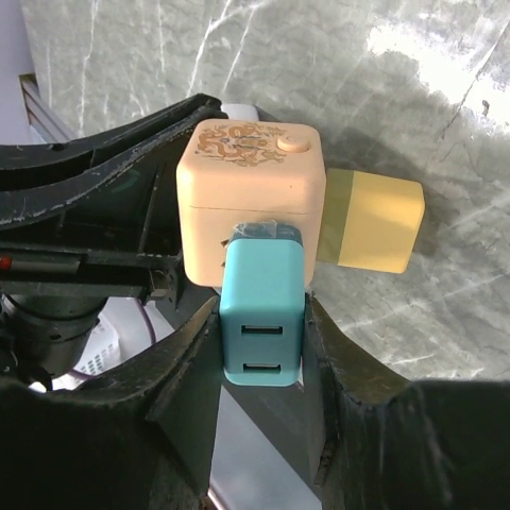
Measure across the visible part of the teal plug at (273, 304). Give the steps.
True span ≈ 2.6 cm
Endpoints: (220, 304), (304, 304)
Span in the image = 304 - 220 = 84 px
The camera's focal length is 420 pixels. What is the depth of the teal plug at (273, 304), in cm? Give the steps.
Depth = focal length * true span / span in the image = 420 * 2.6 / 84 = 13.0 cm
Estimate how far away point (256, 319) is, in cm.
12.8
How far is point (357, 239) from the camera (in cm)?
18.6
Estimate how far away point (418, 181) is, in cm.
19.4
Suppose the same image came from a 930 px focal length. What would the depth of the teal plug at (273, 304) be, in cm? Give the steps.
Depth = focal length * true span / span in the image = 930 * 2.6 / 84 = 28.8 cm
